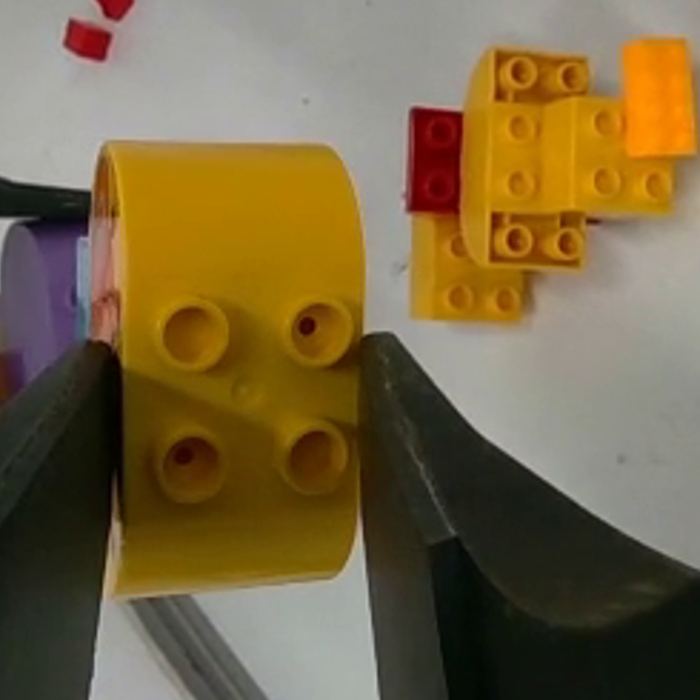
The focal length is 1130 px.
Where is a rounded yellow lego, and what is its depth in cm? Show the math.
Position in the image: (227, 247)
Opposite edges: (228, 147), (228, 584)
Apparent span = 584 − 147 = 437 px
True span ≈ 5.6 cm
Depth = focal length × true span / apparent span = 1130 × 5.6 / 437 = 14.5 cm
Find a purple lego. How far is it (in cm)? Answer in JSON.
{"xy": [35, 307], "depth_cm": 26.7}
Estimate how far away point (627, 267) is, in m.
0.34
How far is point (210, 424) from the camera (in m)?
0.14
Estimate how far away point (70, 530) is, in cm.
10.9
